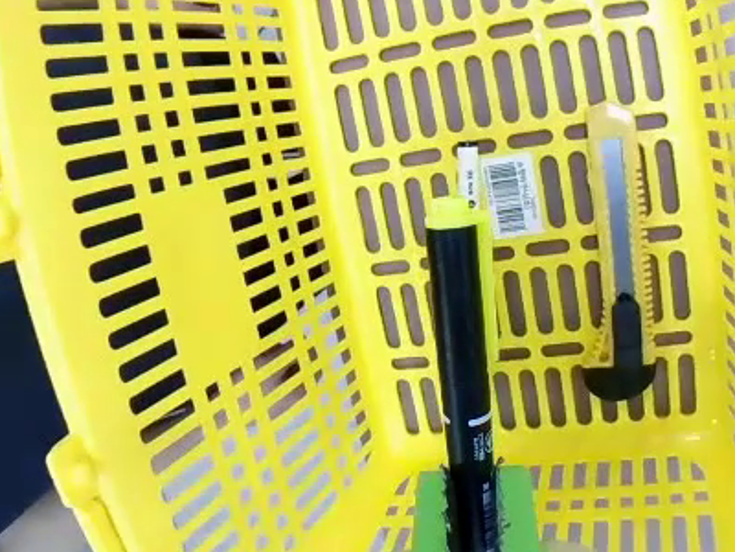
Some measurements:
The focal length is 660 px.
nearer item, the black pen at (463, 411) vs the utility knife at (618, 269) ... the black pen
depth to the spot at (298, 543) ... 30 cm
lens-to-spot at (311, 416) distance ... 33 cm
the spot at (22, 133) camera range ... 20 cm
distance the utility knife at (618, 269) to the black pen at (463, 411) ... 20 cm
